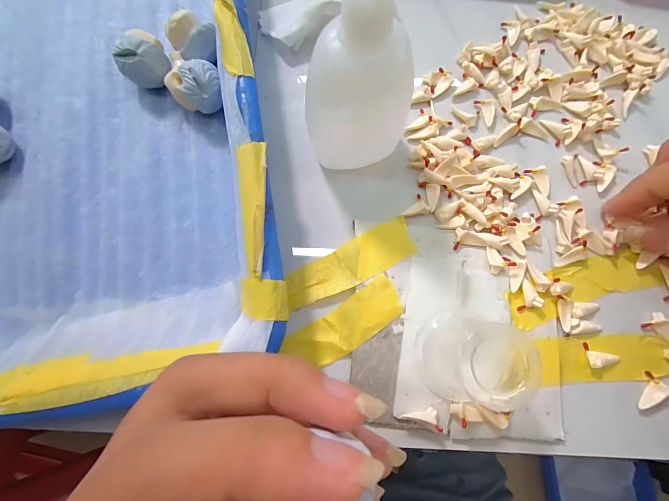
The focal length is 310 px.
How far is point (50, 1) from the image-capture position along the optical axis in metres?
0.17

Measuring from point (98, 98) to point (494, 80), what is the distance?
0.21 m

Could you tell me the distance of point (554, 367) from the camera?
0.14 metres

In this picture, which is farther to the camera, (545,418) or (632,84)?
(632,84)

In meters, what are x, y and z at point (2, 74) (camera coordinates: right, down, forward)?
(-0.175, -0.093, 0.162)

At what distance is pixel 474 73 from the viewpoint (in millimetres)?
170

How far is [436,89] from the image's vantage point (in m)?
0.17

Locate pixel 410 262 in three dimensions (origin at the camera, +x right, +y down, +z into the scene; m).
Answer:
(0.036, 0.006, 0.145)

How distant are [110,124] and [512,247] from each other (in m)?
0.21

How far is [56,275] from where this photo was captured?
140mm

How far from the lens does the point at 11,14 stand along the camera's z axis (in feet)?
0.57

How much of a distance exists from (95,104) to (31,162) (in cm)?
4.2

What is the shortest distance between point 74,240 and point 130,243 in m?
0.03

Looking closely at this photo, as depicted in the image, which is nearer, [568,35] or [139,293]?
[139,293]

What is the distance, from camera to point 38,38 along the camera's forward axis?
16.7cm

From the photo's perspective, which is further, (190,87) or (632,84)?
(632,84)

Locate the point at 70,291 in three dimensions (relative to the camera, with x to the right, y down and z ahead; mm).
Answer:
(-120, 19, 140)

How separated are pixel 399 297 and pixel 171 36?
0.17 m

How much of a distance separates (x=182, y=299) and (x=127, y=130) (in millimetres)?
95

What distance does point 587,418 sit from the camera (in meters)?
0.13

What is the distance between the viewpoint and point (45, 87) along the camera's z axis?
158mm
